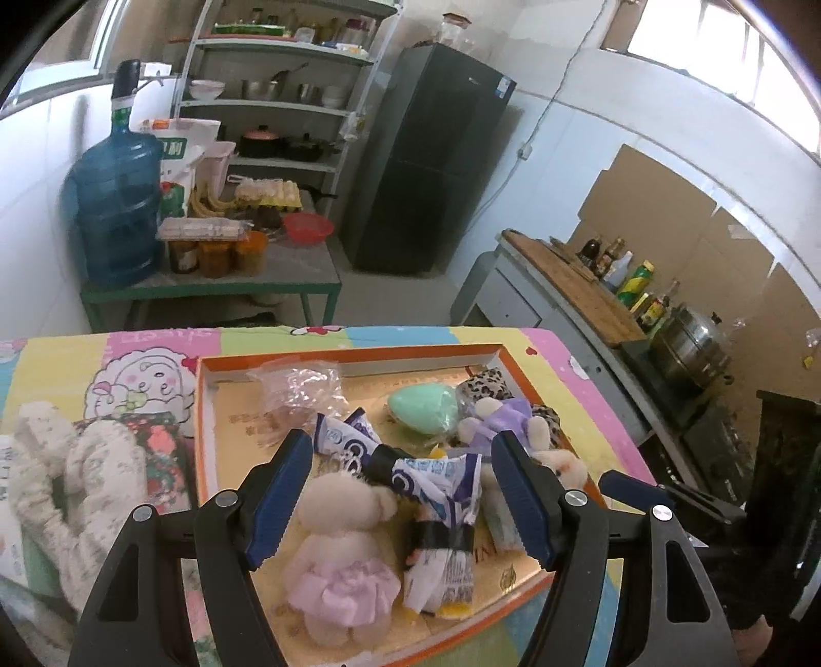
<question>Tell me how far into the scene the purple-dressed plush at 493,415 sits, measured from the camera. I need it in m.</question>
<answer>approx. 0.220 m</answer>
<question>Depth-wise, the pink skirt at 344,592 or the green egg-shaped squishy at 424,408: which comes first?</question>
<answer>the pink skirt</answer>
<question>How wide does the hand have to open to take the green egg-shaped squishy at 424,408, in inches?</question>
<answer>approx. 2.0 in</answer>
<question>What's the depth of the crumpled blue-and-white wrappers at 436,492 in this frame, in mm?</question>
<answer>approx. 160 mm</answer>
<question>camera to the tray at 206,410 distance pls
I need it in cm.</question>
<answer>approx. 19.2 cm</answer>
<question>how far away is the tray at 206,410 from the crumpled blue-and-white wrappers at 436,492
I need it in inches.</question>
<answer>approx. 6.5 in</answer>
